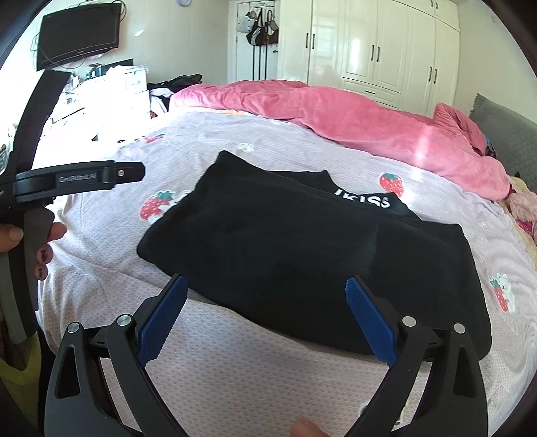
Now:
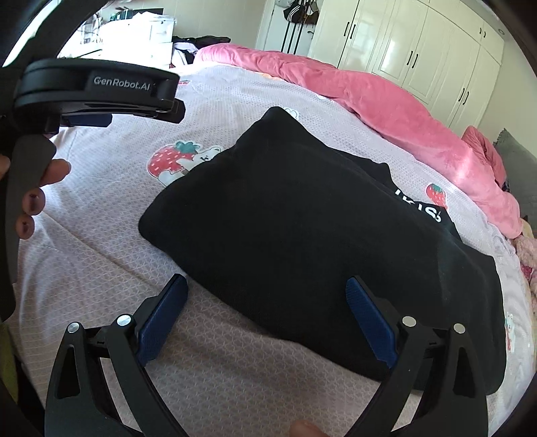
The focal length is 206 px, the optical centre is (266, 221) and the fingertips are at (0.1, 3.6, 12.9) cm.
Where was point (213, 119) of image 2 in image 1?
[183, 168]
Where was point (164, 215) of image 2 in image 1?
[151, 243]
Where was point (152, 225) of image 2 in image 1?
[146, 252]
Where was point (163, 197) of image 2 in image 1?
[149, 233]
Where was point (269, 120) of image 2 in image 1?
[219, 163]
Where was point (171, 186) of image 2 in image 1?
[153, 225]
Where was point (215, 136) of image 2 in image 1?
[184, 183]
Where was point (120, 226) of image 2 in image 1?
[127, 254]
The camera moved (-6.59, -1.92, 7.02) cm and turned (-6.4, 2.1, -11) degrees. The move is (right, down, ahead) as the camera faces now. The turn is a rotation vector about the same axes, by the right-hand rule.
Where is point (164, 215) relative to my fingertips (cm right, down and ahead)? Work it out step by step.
In image 1: (151, 243)
Lens distortion: too large to triangulate
Depth: about 11.8 cm
Right of the camera: about -6.4 cm
Down from the camera: about -0.3 cm
Offset = (right, down, depth) - fingertips = (-6.4, -0.3, 11.8) - (0.1, 3.6, 12.9) = (-6.5, -3.9, -1.1) cm
Is that point where the fingertips would close? no
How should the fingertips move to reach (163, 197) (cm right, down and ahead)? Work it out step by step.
In image 1: (149, 233)
Lens distortion: too large to triangulate
Depth: about 12.5 cm
Right of the camera: about -6.9 cm
Down from the camera: about -1.6 cm
Offset = (right, down, depth) - fingertips = (-6.9, -1.6, 12.5) - (0.1, 3.6, 12.9) = (-7.0, -5.2, -0.4) cm
Is that point where the fingertips would close? no
